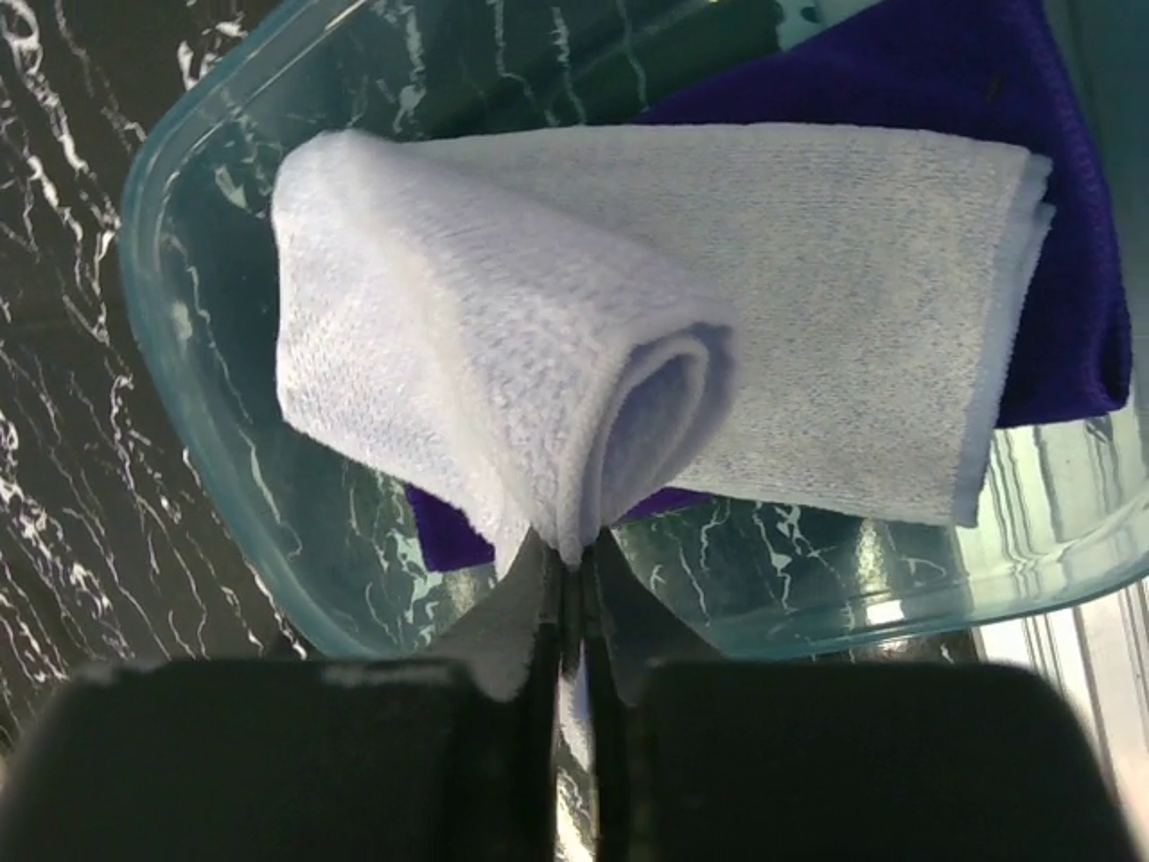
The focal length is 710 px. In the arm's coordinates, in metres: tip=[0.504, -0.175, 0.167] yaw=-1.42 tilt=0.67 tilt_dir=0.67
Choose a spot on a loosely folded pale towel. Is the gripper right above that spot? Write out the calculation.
Loosely folded pale towel: at (790, 306)
Where the gripper would land: (717, 378)
Gap right in the image ~ 0.032 m
Gap up in the image ~ 0.037 m
Image right, in the arm's axes = (cos(yaw), sin(yaw)) = (cos(-1.42), sin(-1.42)) = (0.150, -0.989)
Image up, in the arm's axes = (-sin(yaw), cos(yaw)) = (0.989, 0.150)
Move = gap right * image right + gap up * image up = 0.032 * (0.150, -0.989) + 0.037 * (0.989, 0.150) = (0.041, -0.026) m
New position = tip + move = (0.504, -0.175) + (0.041, -0.026) = (0.545, -0.201) m
Length of the move = sqrt(0.041**2 + (-0.026)**2) = 0.049 m
Lined up (within 0.02 m)? 0.049 >= 0.02, so no
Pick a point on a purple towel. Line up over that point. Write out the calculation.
Purple towel: at (970, 92)
Where the gripper would land: (717, 378)
Gap right in the image ~ 0.074 m
Gap up in the image ~ 0.096 m
Image right, in the arm's axes = (cos(yaw), sin(yaw)) = (cos(-1.42), sin(-1.42)) = (0.150, -0.989)
Image up, in the arm's axes = (-sin(yaw), cos(yaw)) = (0.989, 0.150)
Move = gap right * image right + gap up * image up = 0.074 * (0.150, -0.989) + 0.096 * (0.989, 0.150) = (0.106, -0.059) m
New position = tip + move = (0.504, -0.175) + (0.106, -0.059) = (0.610, -0.234) m
Length of the move = sqrt(0.106**2 + (-0.059)**2) = 0.121 m
Lined up already (within 0.02 m)? 0.121 >= 0.02, so no
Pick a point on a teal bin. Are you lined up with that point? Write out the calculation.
Teal bin: at (171, 324)
Where the gripper would land: (717, 378)
Gap right in the image ~ -0.218 m
Gap up in the image ~ 0.022 m
Image right, in the arm's axes = (cos(yaw), sin(yaw)) = (cos(-1.42), sin(-1.42)) = (0.150, -0.989)
Image up, in the arm's axes = (-sin(yaw), cos(yaw)) = (0.989, 0.150)
Move = gap right * image right + gap up * image up = -0.218 * (0.150, -0.989) + 0.022 * (0.989, 0.150) = (-0.011, 0.219) m
New position = tip + move = (0.504, -0.175) + (-0.011, 0.219) = (0.493, 0.044) m
Length of the move = sqrt((-0.011)**2 + 0.219**2) = 0.219 m
Lined up (within 0.02 m)? 0.219 >= 0.02, so no
